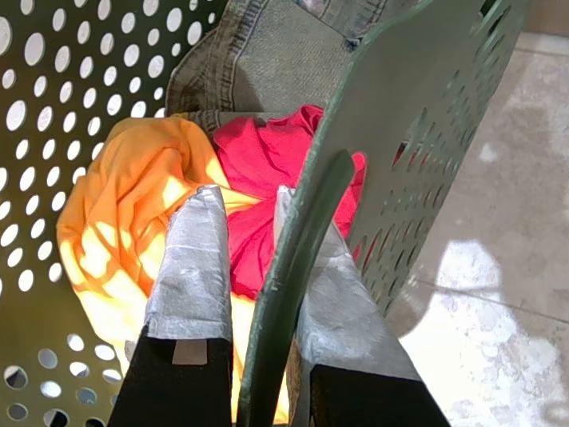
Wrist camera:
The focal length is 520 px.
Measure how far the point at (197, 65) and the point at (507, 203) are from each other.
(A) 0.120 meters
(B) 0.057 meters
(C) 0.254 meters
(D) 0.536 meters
D
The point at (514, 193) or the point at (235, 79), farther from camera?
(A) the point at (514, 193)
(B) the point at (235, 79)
A
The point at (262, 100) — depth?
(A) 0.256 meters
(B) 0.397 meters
B
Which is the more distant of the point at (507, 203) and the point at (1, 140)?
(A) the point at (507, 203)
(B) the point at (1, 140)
A
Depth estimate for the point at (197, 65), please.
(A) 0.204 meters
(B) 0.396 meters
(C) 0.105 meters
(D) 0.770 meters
B
